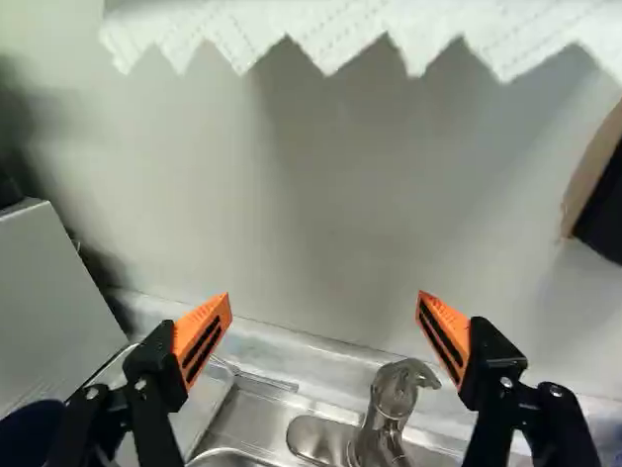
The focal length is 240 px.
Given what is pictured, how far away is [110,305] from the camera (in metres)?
0.501

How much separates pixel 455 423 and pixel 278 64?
1.828ft

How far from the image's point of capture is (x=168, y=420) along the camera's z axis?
0.090m

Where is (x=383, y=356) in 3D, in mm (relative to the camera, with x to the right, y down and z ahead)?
(118, 202, 373)

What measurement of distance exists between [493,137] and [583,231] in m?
0.130

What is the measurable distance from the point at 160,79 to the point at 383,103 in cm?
25.2

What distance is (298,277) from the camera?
0.359 m

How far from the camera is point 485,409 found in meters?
0.087

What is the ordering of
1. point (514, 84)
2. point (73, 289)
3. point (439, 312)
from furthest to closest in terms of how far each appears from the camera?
point (73, 289), point (514, 84), point (439, 312)

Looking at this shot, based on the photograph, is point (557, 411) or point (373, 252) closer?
point (557, 411)

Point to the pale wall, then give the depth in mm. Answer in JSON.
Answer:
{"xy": [322, 204], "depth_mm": 292}

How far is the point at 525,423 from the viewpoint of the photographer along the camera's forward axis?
9.5 cm

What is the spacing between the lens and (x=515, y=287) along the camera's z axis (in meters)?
0.266

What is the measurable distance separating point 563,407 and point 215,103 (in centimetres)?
35.6

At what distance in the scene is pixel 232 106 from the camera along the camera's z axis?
271mm

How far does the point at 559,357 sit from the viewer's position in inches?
11.44

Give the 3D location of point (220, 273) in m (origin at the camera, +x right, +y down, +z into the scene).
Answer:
(-0.154, 0.068, 0.404)

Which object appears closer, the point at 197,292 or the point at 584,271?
the point at 584,271
